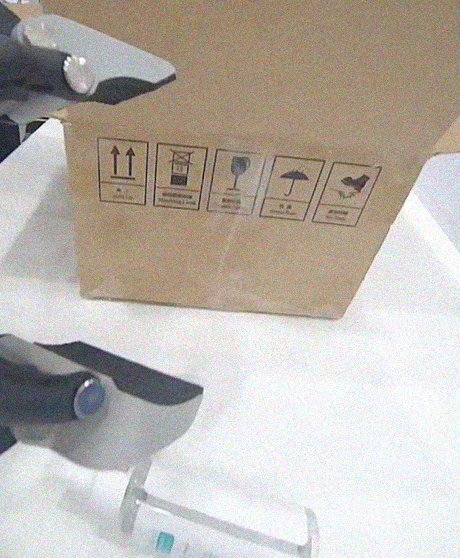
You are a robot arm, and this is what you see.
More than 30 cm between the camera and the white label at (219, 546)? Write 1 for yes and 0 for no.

0

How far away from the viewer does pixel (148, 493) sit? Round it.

around 20 cm

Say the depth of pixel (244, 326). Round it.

around 34 cm

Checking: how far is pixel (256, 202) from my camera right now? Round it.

around 27 cm

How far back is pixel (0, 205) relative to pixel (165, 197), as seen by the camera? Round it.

around 15 cm

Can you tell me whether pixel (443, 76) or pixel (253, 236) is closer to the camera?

pixel (443, 76)

